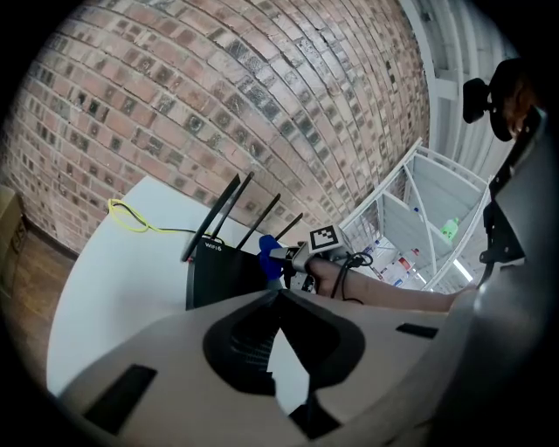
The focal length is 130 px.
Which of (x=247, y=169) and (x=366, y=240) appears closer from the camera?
(x=247, y=169)

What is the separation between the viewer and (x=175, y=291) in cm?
18.6

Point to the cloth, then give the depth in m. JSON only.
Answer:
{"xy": [265, 251], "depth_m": 0.351}

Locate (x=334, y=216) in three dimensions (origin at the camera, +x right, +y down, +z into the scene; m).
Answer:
(0.349, -0.030, 0.815)

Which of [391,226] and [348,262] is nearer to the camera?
[348,262]

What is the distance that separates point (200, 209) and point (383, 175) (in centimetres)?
111.1

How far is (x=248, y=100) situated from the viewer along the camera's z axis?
0.306 m

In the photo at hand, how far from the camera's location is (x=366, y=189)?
0.772 meters

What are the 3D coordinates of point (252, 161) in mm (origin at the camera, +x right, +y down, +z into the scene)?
(-95, -212, 431)

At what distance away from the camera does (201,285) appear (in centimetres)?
19.9

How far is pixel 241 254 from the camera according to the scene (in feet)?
1.144

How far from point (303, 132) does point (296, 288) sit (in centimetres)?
50.0

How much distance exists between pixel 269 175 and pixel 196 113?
323 mm

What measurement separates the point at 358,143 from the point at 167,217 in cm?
81.8

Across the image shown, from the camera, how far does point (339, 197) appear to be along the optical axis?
0.720 meters

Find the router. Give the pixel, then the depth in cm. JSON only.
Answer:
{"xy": [223, 275], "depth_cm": 25.2}

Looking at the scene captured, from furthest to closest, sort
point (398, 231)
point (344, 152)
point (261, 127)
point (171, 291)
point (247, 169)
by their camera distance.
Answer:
point (398, 231)
point (344, 152)
point (247, 169)
point (261, 127)
point (171, 291)

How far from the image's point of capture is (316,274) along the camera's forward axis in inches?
9.23

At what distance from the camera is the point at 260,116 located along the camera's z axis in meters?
0.348
